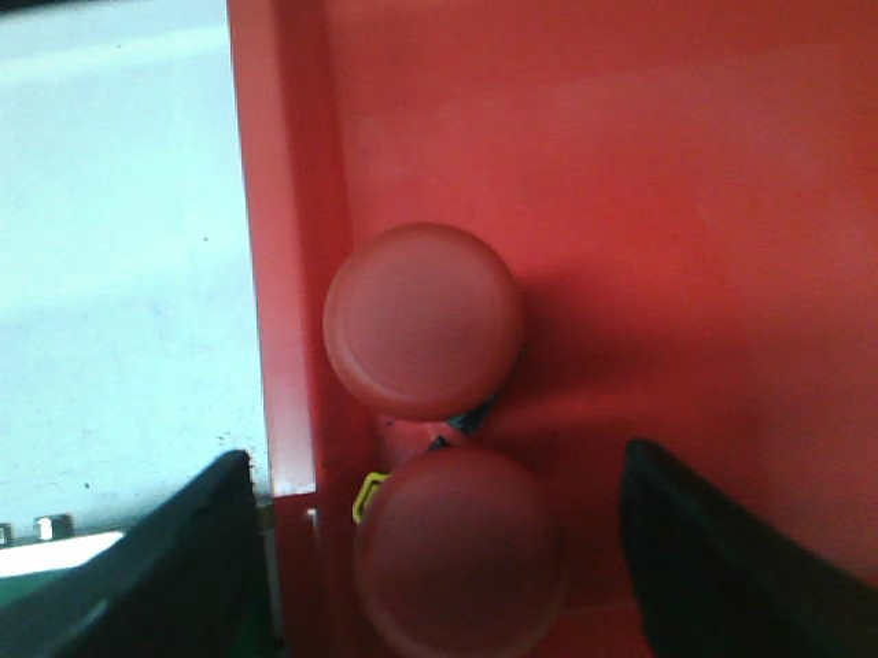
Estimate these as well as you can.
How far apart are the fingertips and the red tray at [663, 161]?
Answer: 0.135 m
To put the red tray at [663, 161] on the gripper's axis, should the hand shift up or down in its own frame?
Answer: up
